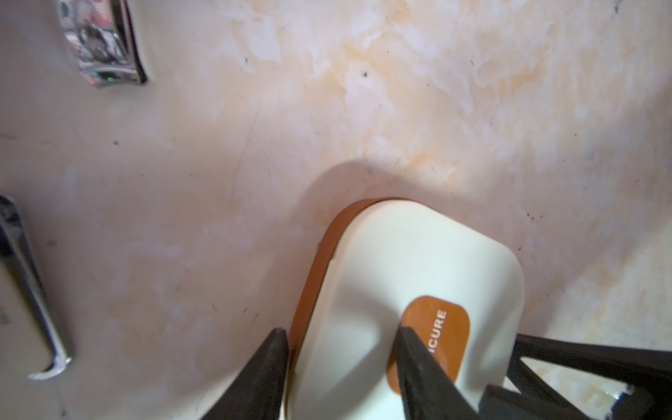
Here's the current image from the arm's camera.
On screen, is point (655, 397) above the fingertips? No.
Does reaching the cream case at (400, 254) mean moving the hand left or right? Right.
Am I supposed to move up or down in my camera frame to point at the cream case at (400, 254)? Up.
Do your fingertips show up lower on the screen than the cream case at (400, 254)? Yes.
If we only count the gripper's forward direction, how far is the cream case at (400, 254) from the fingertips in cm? Around 1.3 cm.
